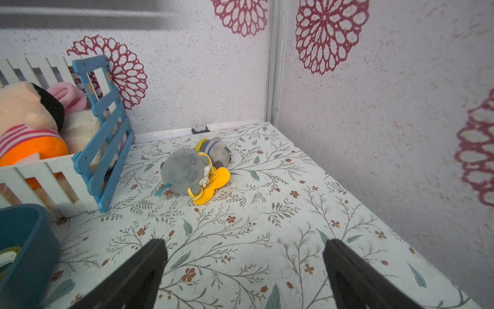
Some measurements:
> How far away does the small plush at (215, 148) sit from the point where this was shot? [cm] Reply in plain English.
The z-distance from the camera to the small plush at (215, 148) is 36.5 cm.
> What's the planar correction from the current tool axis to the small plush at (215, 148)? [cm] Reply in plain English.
To center the small plush at (215, 148) on the tool axis, the gripper moves 6.4 cm left and 7.0 cm down.
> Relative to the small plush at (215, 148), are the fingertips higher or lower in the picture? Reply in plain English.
In the picture, the fingertips appear lower than the small plush at (215, 148).
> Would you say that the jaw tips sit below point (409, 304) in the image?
No.
